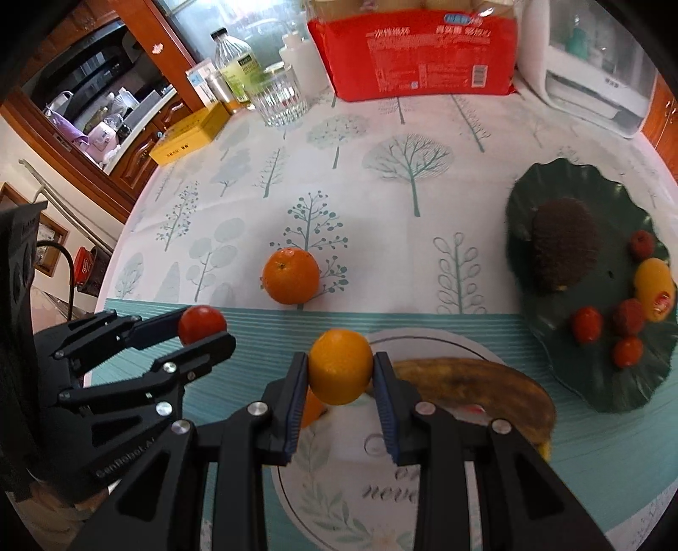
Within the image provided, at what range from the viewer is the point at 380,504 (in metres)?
0.140

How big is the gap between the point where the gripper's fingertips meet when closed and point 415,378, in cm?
4.8

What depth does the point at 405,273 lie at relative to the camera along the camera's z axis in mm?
200

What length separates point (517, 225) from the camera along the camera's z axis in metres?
0.162

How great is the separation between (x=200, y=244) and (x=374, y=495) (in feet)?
1.034

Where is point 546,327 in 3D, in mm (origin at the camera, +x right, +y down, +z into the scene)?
(143, 25, 136)

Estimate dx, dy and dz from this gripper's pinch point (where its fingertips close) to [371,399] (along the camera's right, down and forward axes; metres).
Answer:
(0.021, 0.040, 0.043)

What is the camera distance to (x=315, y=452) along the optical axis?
16.7cm

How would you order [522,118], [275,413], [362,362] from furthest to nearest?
[522,118], [362,362], [275,413]

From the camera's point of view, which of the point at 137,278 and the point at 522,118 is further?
the point at 137,278

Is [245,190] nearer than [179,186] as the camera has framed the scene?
Yes

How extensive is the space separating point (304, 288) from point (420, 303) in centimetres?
8.8

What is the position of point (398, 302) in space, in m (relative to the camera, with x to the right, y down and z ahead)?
(0.044, 0.008, 0.194)

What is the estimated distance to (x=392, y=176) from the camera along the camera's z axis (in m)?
0.240

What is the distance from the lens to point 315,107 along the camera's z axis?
0.336m

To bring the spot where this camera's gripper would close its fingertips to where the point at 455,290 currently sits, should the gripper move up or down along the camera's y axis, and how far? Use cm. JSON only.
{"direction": "up", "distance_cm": 3.7}

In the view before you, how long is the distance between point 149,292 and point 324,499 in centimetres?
32.2

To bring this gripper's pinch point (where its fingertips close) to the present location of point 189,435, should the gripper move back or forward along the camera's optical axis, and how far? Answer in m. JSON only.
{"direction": "back", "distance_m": 0.069}

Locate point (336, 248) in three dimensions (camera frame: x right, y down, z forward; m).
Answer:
(-0.003, -0.038, 0.225)

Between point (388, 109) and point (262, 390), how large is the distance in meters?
0.370

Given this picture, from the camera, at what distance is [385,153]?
0.835 feet

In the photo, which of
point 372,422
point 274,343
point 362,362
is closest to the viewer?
point 362,362

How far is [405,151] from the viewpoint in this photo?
0.816ft

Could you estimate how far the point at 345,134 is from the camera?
28.5 cm

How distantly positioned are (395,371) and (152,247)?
383 mm

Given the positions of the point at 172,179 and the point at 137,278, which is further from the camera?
the point at 172,179

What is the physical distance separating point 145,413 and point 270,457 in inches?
2.28
